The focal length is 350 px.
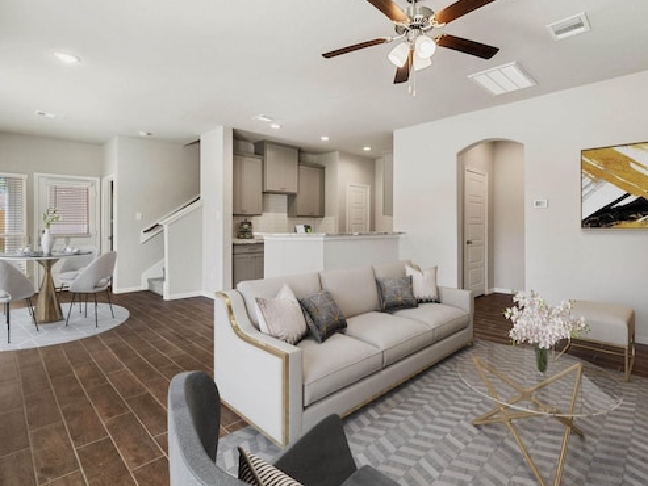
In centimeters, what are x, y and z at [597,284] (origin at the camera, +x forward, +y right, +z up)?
(357, 299, -45)

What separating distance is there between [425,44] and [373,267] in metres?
1.97

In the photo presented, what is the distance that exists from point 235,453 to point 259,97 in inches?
144

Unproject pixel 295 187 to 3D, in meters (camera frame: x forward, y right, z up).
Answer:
(6.96, -0.53, 1.10)

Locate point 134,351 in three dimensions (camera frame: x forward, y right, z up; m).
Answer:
(3.62, -1.78, -1.03)

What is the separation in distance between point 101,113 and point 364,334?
4.80 m

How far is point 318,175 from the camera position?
742 centimetres

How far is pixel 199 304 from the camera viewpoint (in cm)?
565

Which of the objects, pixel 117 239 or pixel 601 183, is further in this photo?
pixel 117 239

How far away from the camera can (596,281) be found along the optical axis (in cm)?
358

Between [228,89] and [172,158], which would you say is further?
[172,158]

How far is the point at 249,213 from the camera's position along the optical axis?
6.45m

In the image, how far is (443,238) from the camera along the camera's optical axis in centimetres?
502

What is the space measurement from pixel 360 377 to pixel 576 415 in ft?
3.84

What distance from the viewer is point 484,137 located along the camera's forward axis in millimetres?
4464

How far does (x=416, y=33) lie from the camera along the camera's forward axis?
2210 mm

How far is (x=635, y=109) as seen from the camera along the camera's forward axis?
3.22m

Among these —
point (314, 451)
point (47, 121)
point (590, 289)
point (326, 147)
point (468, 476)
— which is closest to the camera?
point (314, 451)

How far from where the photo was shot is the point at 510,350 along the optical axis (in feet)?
7.35

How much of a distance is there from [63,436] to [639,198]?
5035mm

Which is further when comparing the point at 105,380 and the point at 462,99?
the point at 462,99

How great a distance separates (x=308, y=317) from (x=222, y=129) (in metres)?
4.13

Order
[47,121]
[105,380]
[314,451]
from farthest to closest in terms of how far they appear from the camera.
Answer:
[47,121] → [105,380] → [314,451]
